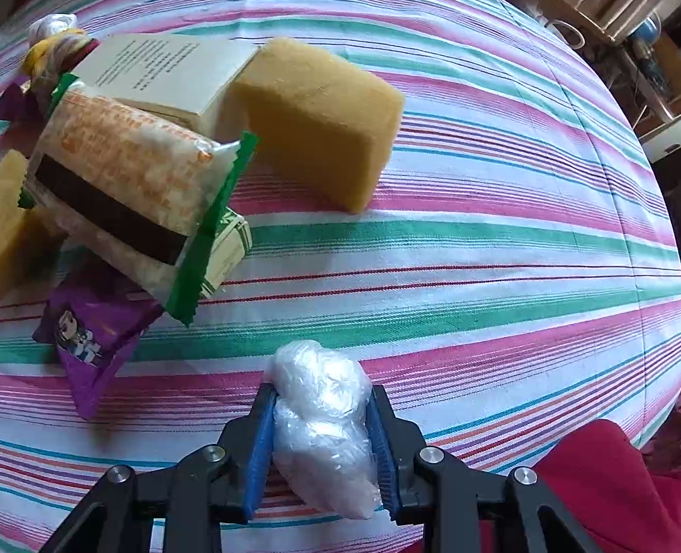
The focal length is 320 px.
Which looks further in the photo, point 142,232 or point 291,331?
point 291,331

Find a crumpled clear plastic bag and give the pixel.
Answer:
(323, 414)

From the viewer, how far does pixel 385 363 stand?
135 mm

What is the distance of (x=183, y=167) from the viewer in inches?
3.06

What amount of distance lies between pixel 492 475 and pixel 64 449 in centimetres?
17.7

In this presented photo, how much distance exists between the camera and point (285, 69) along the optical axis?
0.340 ft

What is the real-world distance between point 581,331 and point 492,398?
0.09 m

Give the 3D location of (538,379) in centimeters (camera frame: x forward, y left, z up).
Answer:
(14.8, -11.3, -5.5)

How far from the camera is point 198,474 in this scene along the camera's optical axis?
0.06m

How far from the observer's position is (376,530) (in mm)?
112

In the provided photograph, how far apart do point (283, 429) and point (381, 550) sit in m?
0.09

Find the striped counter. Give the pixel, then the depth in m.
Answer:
(479, 237), 0.163 m

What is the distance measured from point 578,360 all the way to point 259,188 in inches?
8.42

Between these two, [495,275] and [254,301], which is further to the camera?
[495,275]

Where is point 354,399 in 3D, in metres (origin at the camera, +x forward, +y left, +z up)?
(0.100, -0.005, -0.040)

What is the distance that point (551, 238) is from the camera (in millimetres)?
178

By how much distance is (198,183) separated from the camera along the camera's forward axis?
80mm

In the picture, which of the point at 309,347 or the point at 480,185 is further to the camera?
the point at 480,185

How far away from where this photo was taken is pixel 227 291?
0.13 metres
